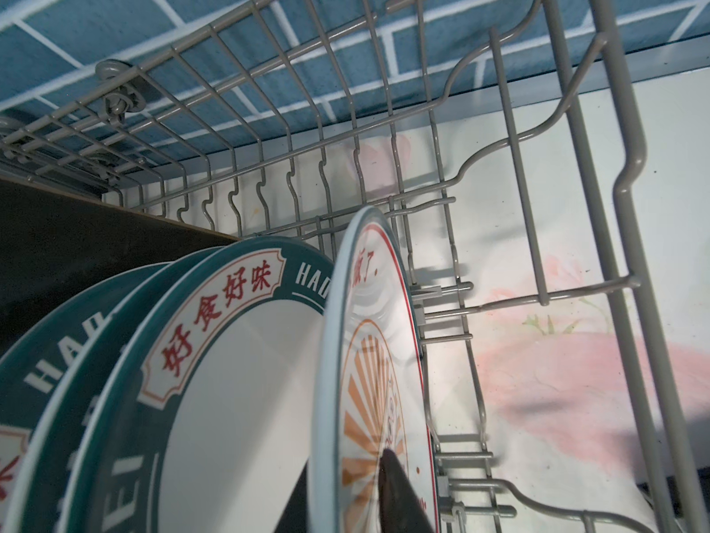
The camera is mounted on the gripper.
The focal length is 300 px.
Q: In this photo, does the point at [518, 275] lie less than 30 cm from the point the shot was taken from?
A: Yes.
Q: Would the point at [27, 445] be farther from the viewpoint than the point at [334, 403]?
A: Yes.
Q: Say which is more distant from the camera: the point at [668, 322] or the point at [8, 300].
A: The point at [668, 322].
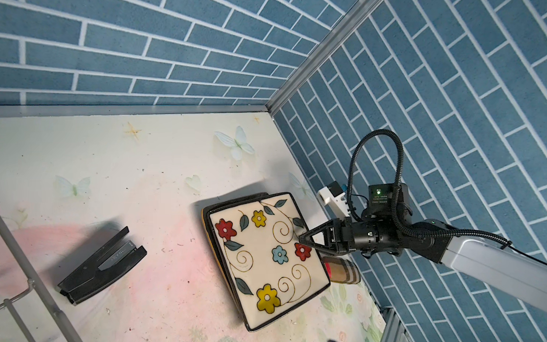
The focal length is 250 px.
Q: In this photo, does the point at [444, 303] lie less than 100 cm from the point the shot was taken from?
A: Yes.
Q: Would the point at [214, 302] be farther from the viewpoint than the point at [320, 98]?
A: No.
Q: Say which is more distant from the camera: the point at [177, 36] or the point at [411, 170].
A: The point at [411, 170].
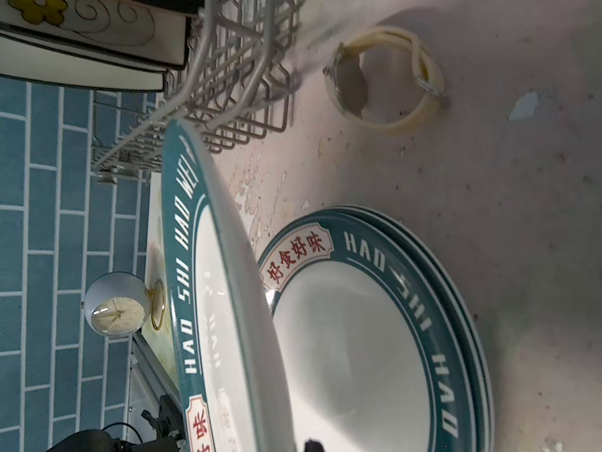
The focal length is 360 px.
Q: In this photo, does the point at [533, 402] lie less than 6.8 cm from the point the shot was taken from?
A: No.
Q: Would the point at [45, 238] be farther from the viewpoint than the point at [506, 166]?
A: Yes.
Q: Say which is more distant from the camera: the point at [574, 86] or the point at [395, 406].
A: The point at [395, 406].
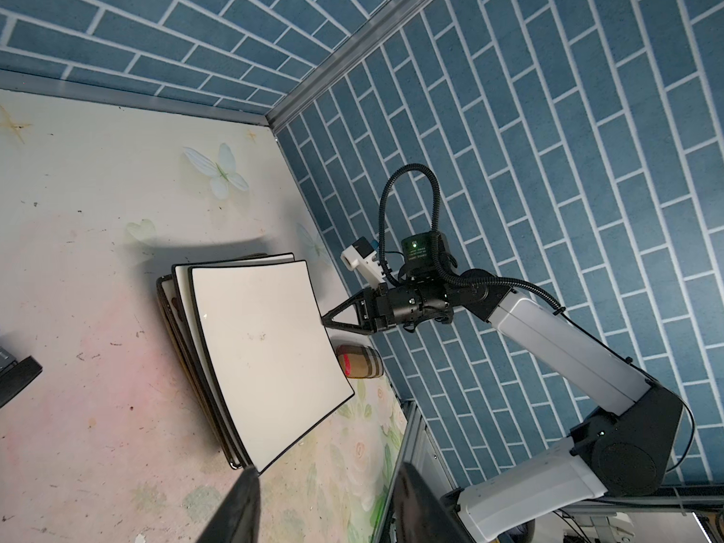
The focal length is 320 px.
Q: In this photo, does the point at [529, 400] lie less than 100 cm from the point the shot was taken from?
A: Yes.
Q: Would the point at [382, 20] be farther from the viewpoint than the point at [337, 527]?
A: Yes.
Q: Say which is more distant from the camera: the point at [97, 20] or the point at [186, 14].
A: The point at [186, 14].
